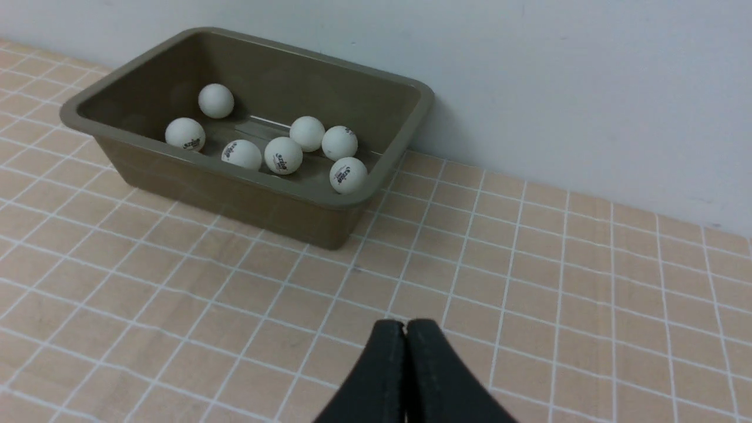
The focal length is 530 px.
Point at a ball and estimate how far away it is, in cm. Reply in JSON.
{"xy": [283, 153], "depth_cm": 55.2}
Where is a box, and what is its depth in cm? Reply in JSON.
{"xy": [288, 83], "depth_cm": 61.5}
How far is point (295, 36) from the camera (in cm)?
59.8
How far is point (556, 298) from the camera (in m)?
0.488
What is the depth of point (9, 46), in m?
0.727
